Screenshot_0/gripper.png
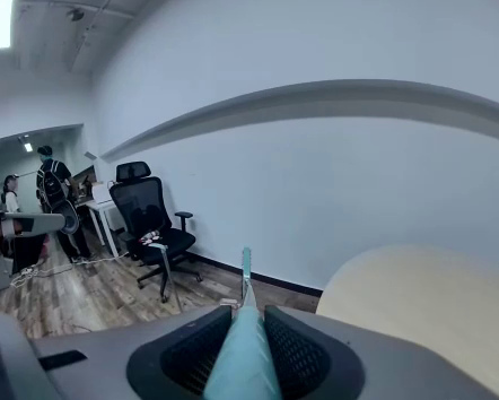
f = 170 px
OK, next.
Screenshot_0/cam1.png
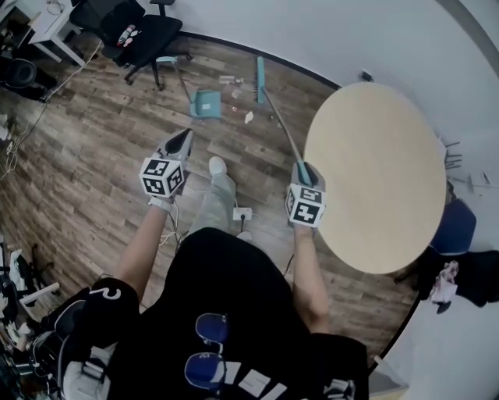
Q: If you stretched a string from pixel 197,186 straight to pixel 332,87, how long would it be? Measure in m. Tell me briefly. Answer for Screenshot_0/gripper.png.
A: Best guess: 1.31 m.
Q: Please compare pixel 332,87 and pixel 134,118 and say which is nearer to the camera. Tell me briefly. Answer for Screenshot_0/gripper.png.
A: Pixel 332,87.
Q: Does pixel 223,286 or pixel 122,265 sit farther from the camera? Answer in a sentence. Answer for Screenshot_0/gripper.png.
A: The farther one is pixel 122,265.
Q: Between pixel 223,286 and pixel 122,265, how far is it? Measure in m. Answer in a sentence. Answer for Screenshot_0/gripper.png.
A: The distance is about 1.48 m.
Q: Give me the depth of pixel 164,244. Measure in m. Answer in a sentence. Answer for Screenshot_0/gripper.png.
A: Its depth is about 1.40 m.
